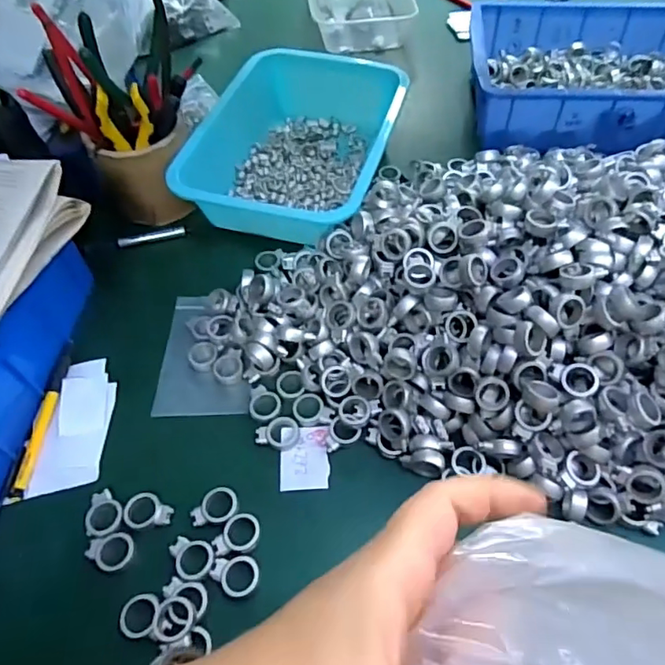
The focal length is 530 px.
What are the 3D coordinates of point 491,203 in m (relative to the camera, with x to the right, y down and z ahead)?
(0.135, -0.110, 0.443)

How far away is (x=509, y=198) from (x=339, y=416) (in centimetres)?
23.1

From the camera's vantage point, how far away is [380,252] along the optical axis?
456 millimetres

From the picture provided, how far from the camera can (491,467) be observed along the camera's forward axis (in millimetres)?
395

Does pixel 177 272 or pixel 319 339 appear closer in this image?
pixel 319 339

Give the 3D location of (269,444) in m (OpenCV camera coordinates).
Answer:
(-0.050, 0.089, 0.434)

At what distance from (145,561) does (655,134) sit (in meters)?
0.67

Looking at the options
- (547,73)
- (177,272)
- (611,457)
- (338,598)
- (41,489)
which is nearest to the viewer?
(338,598)

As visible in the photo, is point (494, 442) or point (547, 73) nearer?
point (494, 442)

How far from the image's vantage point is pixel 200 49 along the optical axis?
2.593 ft

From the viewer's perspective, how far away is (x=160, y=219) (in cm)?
57.9

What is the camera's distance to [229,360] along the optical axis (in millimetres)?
477

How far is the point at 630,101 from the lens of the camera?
1.830 ft

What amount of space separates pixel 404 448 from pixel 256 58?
48.0 centimetres

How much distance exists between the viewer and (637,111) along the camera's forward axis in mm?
567

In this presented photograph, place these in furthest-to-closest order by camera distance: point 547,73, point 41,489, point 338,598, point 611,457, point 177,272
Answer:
point 547,73
point 177,272
point 41,489
point 611,457
point 338,598

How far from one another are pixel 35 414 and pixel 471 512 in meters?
0.39

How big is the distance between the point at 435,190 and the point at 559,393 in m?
0.22

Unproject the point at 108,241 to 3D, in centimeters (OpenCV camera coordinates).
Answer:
(-23.9, -9.8, 58.7)

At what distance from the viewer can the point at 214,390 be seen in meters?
0.46

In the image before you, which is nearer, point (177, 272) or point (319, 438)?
point (319, 438)

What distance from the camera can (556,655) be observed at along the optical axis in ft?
0.54

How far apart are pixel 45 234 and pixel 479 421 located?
35.9 cm
